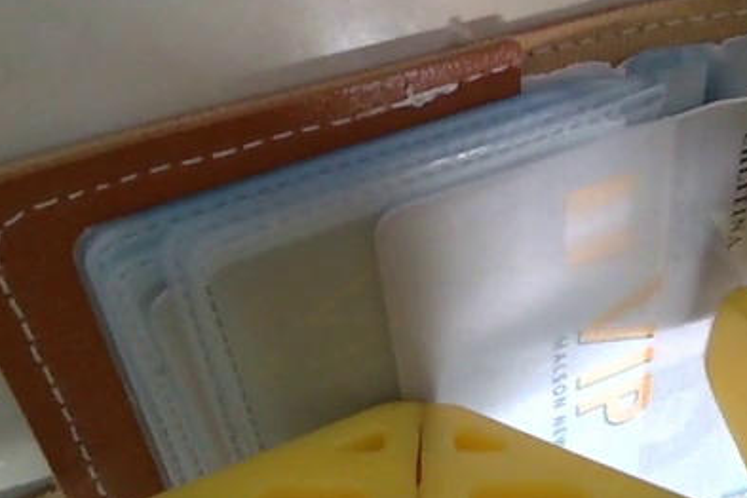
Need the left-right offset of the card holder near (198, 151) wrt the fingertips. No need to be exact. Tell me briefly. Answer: Looks like 0.02 m left.
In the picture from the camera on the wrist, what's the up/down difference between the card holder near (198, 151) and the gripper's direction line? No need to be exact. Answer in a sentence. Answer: Nudge it 0.04 m up.
